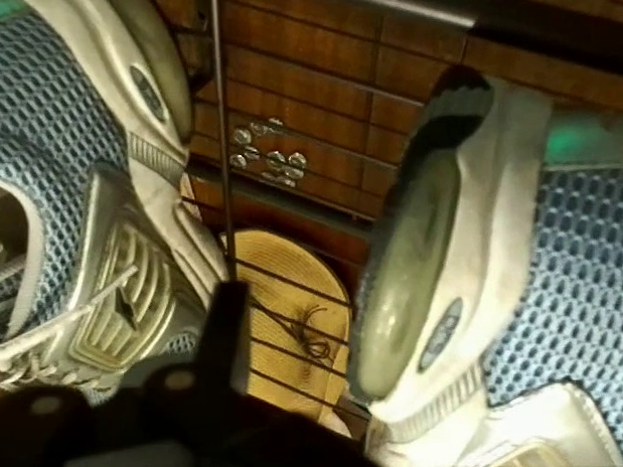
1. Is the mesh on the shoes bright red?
No, it's blue-grey
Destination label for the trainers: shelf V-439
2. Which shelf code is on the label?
V-439
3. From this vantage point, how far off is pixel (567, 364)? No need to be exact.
7 in
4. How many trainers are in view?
Two
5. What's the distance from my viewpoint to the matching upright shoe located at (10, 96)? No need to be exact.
9 in
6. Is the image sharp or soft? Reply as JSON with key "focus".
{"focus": "soft"}
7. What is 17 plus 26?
43
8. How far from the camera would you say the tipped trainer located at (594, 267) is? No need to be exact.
7 in
